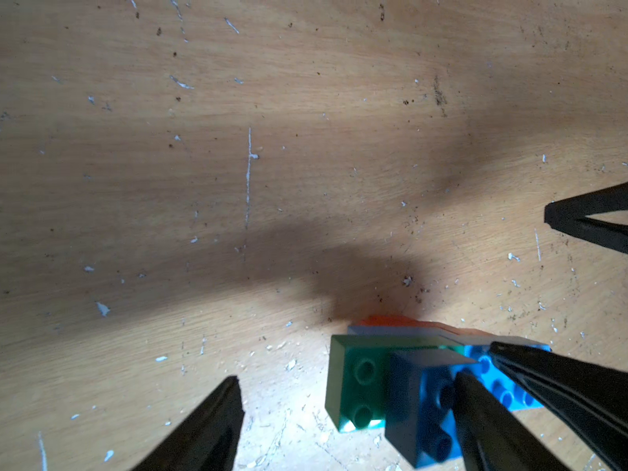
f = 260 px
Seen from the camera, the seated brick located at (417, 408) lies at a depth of 8.2 cm.
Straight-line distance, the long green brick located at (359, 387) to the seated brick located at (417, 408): 2.1 cm.
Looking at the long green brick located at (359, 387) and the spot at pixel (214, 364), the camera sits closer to the long green brick located at (359, 387).
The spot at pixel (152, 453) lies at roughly 6.6 cm from the camera.
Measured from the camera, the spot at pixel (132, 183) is 15.8 cm away.
